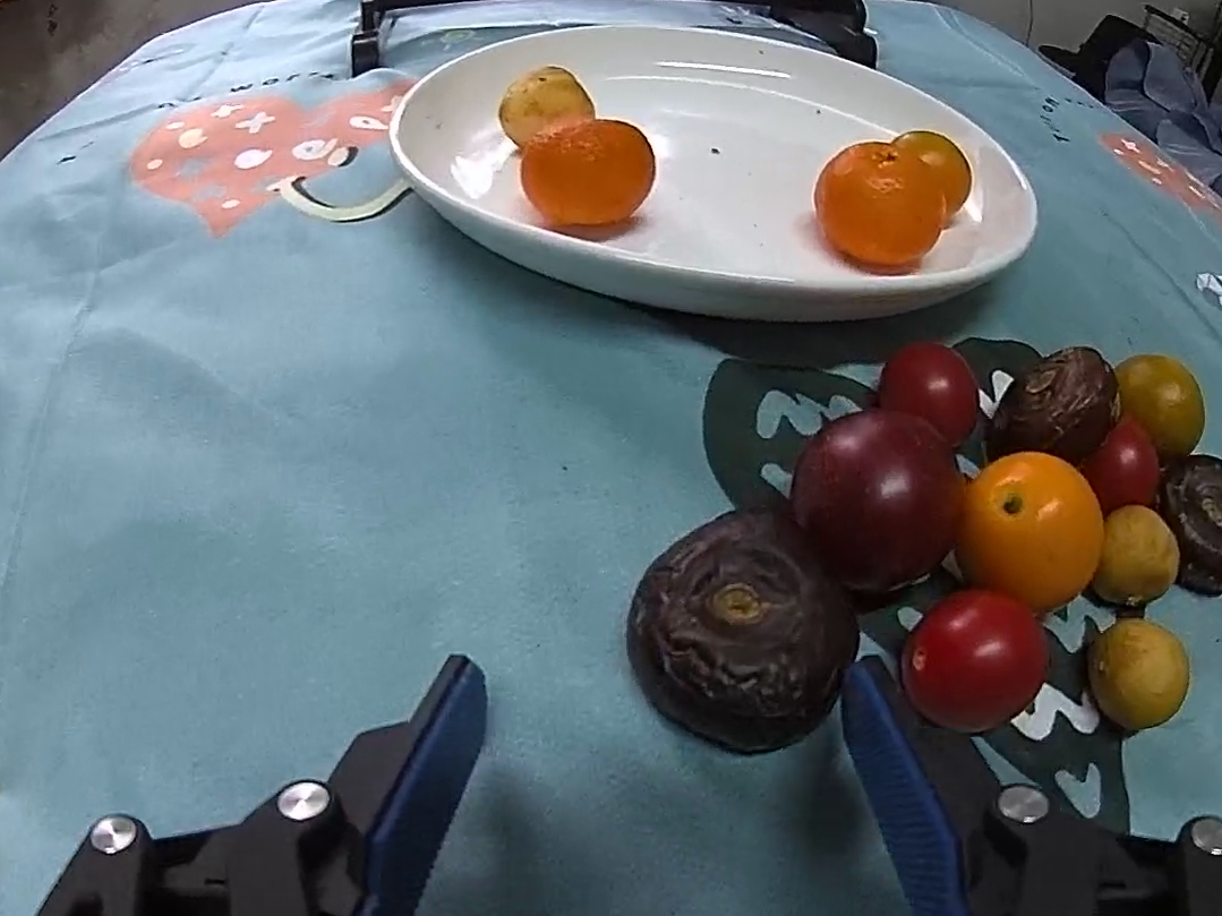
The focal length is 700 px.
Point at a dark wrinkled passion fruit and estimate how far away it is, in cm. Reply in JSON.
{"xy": [740, 639], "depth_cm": 12.3}
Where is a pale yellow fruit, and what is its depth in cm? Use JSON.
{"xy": [545, 97], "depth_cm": 23.7}
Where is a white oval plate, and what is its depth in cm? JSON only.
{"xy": [740, 118], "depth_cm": 30.5}
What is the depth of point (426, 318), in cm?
19.3
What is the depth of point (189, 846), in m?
0.066
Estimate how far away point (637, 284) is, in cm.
17.8
